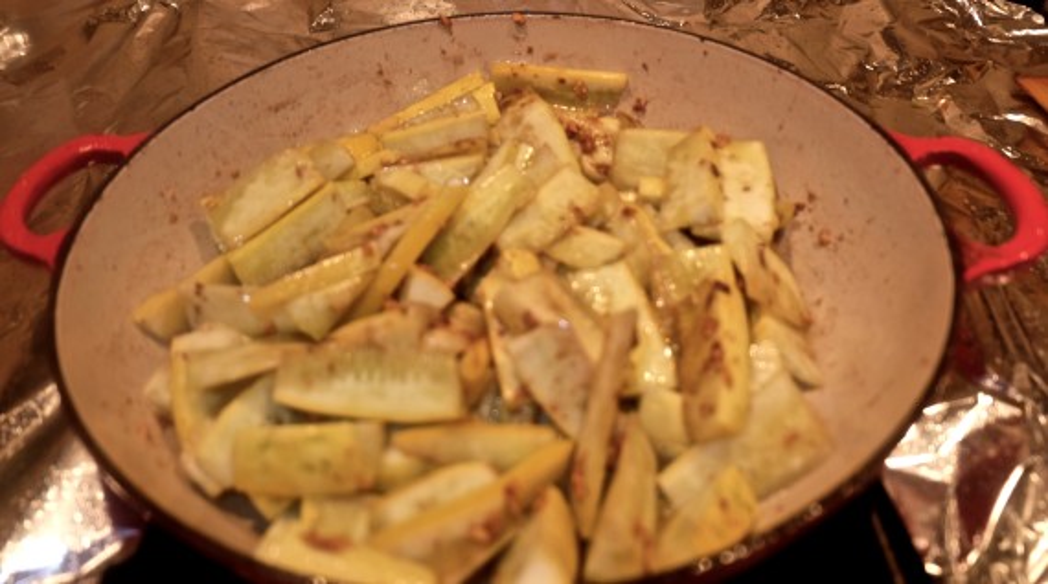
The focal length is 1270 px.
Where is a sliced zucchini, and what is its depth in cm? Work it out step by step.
Pixel: (473, 443)
Edges: (392, 443), (556, 438)
Apparent size = sqrt((556 - 392)^2 + (443 - 438)^2) = 164 px
True size: about 5.5 cm
Distance = focal length * true size / apparent size = 1270 * 5.5 / 164 = 42.6 cm
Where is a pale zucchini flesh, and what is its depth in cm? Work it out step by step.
Pixel: (372, 384)
Edges: (276, 379), (460, 390)
Apparent size = sqrt((460 - 276)^2 + (390 - 379)^2) = 184 px
True size: about 6.2 cm
Distance = focal length * true size / apparent size = 1270 * 6.2 / 184 = 42.8 cm
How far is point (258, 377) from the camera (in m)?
0.46
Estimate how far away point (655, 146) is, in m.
0.55
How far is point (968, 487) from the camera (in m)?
0.48
